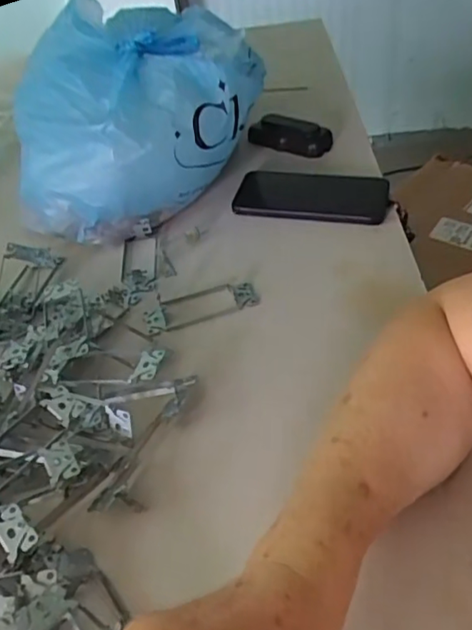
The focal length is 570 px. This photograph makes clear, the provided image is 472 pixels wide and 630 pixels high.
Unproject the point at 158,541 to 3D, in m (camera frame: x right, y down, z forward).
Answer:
(-0.052, 0.152, 0.384)

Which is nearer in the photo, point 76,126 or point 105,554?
point 105,554

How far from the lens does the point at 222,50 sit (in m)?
0.610

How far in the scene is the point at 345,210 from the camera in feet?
2.007

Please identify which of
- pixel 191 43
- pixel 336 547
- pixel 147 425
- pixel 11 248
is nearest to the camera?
pixel 336 547

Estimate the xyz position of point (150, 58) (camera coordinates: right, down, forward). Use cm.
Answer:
(-9.1, -27.3, 60.6)

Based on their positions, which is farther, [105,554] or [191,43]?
[191,43]

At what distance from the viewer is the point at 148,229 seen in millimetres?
620

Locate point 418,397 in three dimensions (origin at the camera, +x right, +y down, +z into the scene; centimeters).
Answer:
(11.0, 5.0, 34.6)

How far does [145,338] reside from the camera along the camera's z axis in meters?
0.503

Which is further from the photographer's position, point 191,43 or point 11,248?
point 191,43

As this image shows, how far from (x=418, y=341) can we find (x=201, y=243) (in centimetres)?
29.3

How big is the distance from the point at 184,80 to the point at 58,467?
38.3 centimetres

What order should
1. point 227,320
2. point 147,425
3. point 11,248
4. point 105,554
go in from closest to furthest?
point 105,554, point 147,425, point 227,320, point 11,248

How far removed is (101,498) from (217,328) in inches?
7.32

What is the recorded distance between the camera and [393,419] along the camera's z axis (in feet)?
1.097

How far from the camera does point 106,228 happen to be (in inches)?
23.93

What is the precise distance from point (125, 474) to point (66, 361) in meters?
0.115

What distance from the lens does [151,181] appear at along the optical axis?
58.6 centimetres

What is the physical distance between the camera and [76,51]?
0.608 meters

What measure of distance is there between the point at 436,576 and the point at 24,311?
0.415 m

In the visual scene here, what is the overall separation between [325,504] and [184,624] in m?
0.095

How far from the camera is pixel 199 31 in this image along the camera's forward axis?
25.34 inches
